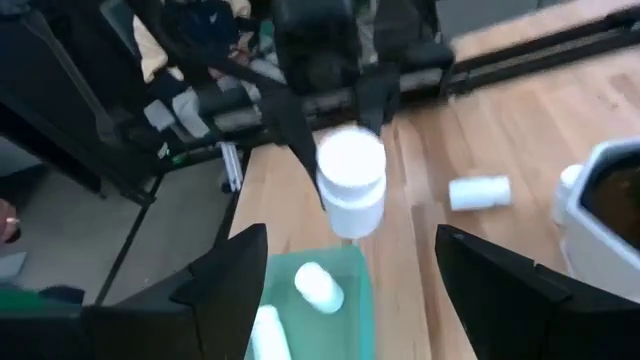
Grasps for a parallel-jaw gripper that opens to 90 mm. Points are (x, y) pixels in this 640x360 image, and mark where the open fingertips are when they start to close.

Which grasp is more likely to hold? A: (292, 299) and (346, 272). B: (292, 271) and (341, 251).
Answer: A

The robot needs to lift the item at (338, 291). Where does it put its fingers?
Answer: [[301, 306], [335, 269]]

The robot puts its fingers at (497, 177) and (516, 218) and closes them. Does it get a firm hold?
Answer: Yes

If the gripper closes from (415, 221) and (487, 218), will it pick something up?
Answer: No

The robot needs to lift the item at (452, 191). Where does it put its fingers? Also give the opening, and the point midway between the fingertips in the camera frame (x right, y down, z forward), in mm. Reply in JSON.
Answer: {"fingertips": [[445, 204], [513, 193]], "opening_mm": 84, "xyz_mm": [202, 25, 426]}

